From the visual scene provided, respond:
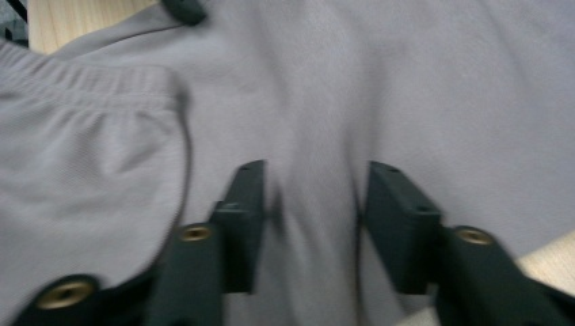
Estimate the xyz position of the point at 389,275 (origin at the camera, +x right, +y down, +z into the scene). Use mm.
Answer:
(27, 29, 77)

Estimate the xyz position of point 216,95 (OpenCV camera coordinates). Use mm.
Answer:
(-29, -28, 122)

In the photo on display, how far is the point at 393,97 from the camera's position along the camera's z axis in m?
0.119

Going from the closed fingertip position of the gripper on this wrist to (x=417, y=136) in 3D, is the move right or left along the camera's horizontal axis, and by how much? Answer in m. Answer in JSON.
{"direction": "right", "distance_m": 0.039}

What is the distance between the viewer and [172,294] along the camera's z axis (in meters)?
0.049

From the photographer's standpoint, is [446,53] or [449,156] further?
[446,53]

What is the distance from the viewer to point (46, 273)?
3.53 inches

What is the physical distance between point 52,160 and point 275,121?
0.261 feet

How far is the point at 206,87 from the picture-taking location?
13.4cm

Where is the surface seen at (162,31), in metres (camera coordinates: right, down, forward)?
(-0.065, -0.068, 0.152)

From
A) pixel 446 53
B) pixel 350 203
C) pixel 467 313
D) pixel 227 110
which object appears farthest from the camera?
pixel 446 53

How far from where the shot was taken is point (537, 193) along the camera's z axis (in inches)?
3.79

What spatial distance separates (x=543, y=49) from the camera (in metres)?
0.146

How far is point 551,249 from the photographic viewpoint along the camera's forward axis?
0.090 m

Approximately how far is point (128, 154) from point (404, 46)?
13.3cm

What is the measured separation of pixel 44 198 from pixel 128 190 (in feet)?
0.089

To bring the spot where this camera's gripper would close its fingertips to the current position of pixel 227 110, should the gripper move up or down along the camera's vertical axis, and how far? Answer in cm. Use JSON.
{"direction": "up", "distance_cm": 2.7}

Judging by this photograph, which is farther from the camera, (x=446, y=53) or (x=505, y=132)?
(x=446, y=53)

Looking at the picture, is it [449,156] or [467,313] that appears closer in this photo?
[467,313]

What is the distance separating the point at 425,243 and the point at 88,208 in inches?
4.00

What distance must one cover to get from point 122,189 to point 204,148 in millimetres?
30

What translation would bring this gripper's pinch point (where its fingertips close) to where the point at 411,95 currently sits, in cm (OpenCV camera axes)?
(4.2, -3.4, 0.7)

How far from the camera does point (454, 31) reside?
0.148 m

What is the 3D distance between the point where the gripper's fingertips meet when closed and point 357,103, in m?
0.034

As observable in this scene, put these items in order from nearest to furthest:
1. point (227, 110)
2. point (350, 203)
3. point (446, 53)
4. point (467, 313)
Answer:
point (467, 313) → point (350, 203) → point (227, 110) → point (446, 53)

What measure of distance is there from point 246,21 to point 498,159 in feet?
0.429

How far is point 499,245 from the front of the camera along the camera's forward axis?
61mm
